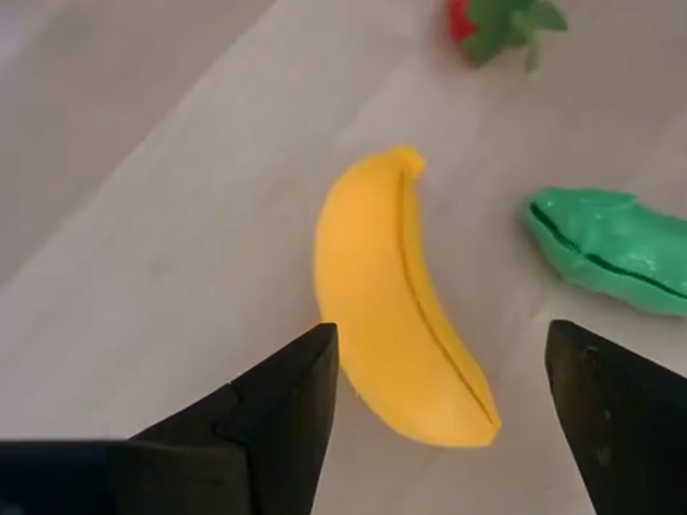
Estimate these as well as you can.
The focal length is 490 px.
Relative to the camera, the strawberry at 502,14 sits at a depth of 149mm.
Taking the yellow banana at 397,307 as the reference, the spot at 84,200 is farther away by 28mm.
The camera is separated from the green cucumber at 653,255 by 140mm.
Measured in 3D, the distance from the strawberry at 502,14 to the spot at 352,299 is 102mm.
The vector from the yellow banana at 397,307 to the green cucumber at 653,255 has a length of 82mm.
